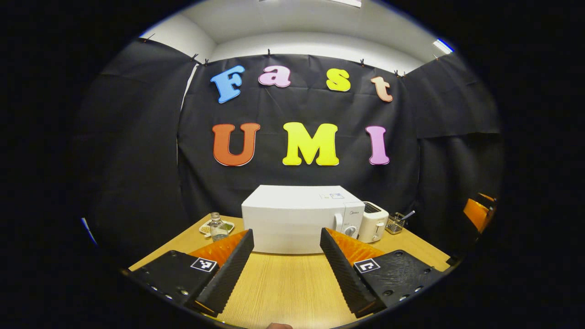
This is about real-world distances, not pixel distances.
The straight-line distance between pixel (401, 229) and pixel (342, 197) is 428mm.
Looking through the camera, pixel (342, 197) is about 507mm away.
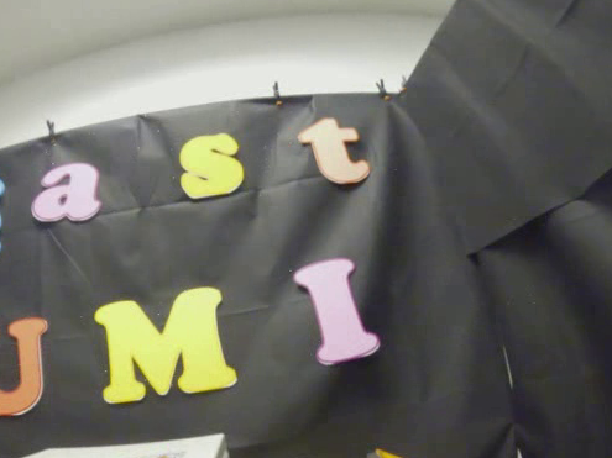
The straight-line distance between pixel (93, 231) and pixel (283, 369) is 716mm.
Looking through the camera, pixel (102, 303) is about 957mm away.
